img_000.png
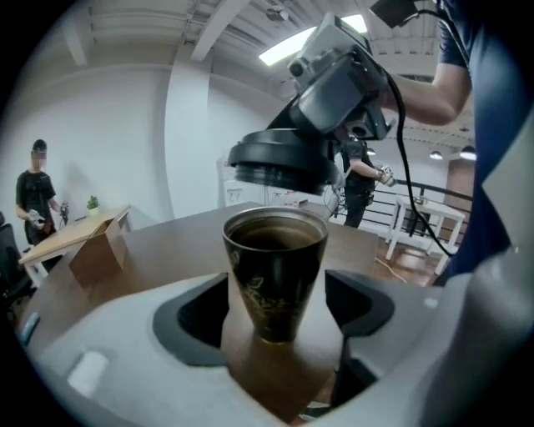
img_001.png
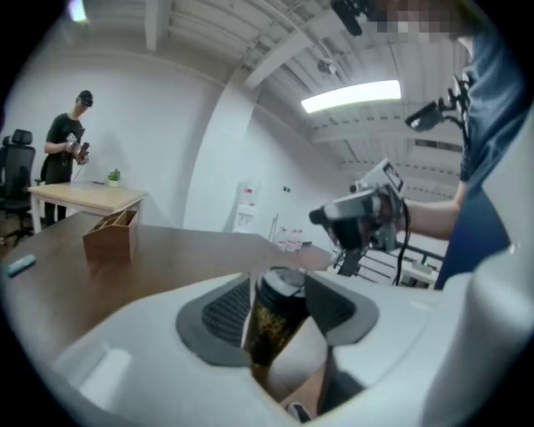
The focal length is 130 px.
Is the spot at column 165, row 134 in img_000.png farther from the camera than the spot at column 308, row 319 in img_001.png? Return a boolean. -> True
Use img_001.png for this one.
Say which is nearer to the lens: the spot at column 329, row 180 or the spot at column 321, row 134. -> spot at column 321, row 134
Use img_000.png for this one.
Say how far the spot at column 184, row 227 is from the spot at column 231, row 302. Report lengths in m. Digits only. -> 0.45
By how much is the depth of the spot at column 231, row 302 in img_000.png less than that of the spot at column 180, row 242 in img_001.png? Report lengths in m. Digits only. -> 0.31
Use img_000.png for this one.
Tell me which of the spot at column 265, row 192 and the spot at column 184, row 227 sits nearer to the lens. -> spot at column 184, row 227
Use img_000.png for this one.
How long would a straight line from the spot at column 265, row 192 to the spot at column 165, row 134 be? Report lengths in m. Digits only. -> 1.88
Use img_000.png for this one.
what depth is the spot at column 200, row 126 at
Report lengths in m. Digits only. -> 1.27
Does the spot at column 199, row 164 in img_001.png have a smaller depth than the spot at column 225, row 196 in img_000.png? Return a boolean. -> True
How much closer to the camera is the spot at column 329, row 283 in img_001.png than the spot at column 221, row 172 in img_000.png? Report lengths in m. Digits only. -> 1.69
